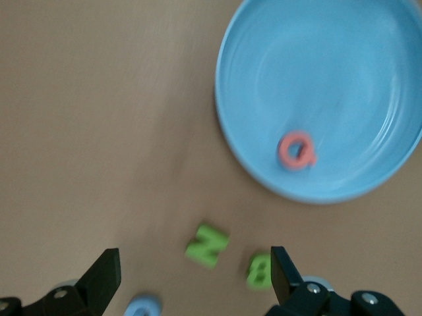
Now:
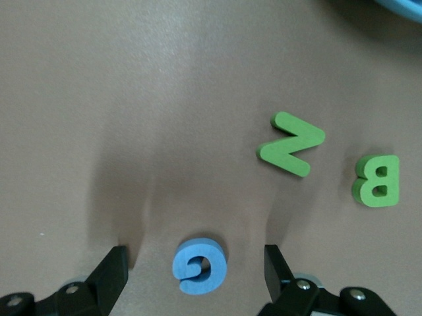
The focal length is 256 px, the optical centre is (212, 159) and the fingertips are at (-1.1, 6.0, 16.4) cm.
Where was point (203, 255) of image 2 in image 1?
[145, 308]
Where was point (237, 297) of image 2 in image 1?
out of view
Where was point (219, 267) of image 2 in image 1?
out of view
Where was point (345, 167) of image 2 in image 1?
[240, 261]
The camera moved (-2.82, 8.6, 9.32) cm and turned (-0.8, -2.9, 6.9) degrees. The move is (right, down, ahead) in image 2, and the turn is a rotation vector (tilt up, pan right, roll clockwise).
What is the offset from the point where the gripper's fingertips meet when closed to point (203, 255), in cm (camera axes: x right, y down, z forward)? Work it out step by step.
Match in image 1: (145, 308)
Lens distortion: small
Corrected for the turn = (145, 308) rotated by (0.8, 2.9, -6.9) degrees = (177, 308)
Disparity in y = 308 − 255 = 53 px
Pixels from centre = 308 − 159 = 149 px
Depth = (focal length × move down − pixels from centre × move ahead) / disparity = (256 × 8.6 − 149 × 9.32) / 53 = (2201.6 − 1388.68) / 53 = 812.92 / 53 = 15.3 cm
Right of the camera = (x − centre x) × depth / focal length = (203 − 212) × 15.3 / 256 = -0.5 cm
Down from the camera = (y − centre y) × depth / focal length = (255 − 159) × 15.3 / 256 = 5.7 cm
From the fingertips = (right, down, depth) − fingertips = (-0.5, 5.7, 15.3) − (-1.1, 6.0, 16.4) = (0.6, -0.3, -1.1) cm
Between the fingers? yes
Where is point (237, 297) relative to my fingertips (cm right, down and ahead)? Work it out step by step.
Match in image 1: out of view, so can't triangulate
Depth by eye ≈ 16.1 cm
Right of the camera = (x − centre x) × depth / focal length = (237 − 212) × 16.1 / 256 = 1.6 cm
Down from the camera = (y − centre y) × depth / focal length = (297 − 159) × 16.1 / 256 = 8.7 cm
From the fingertips = (right, down, depth) − fingertips = (1.6, 8.7, 16.1) − (-1.1, 6.0, 16.4) = (2.7, 2.7, -0.3) cm
Between the fingers? no
